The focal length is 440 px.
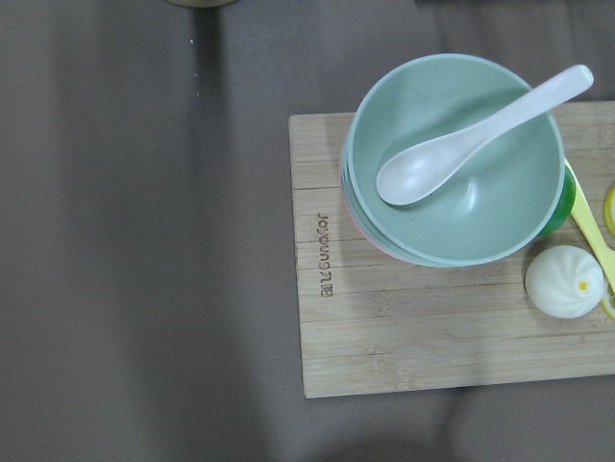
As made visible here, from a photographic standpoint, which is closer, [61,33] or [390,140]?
[390,140]

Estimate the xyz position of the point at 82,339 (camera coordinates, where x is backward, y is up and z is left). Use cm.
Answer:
(-37.4, -9.2, 19.1)

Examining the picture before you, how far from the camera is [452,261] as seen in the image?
0.268 meters

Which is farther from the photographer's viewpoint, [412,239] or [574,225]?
[574,225]

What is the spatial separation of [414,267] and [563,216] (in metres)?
0.121

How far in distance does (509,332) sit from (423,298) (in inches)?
3.21

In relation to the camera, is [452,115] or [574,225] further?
[574,225]

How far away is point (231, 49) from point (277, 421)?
32.2 cm

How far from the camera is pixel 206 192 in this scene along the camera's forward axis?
0.381m

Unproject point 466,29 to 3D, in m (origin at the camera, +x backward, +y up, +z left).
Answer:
(-0.395, 0.178, -0.141)

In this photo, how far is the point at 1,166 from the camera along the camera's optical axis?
375 millimetres

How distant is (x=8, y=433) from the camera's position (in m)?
0.370

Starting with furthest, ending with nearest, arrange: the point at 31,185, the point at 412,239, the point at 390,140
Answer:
1. the point at 31,185
2. the point at 390,140
3. the point at 412,239

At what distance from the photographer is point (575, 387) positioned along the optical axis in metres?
0.388

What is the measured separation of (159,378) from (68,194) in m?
0.174

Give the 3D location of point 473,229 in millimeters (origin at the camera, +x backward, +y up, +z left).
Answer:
(-312, 0, -115)

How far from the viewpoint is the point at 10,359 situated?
1.221ft

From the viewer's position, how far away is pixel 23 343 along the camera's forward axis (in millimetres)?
373

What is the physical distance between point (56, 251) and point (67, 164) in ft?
0.245

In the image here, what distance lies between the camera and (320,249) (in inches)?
14.80

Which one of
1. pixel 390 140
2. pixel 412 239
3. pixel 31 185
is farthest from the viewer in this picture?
pixel 31 185

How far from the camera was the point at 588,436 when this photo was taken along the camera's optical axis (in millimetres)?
388

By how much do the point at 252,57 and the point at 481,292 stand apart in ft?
0.934
